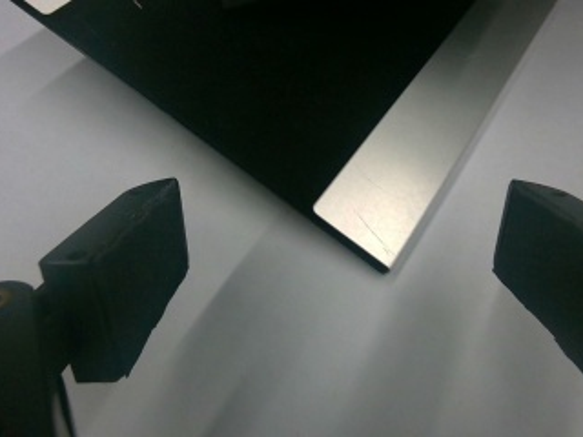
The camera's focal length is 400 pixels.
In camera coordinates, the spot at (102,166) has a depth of 13.6cm.
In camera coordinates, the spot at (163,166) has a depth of 13.5cm.
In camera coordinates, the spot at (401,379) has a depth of 10.2cm.
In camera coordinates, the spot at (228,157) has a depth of 13.4cm.
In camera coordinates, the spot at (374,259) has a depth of 11.8cm.
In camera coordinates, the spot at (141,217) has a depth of 7.4cm.
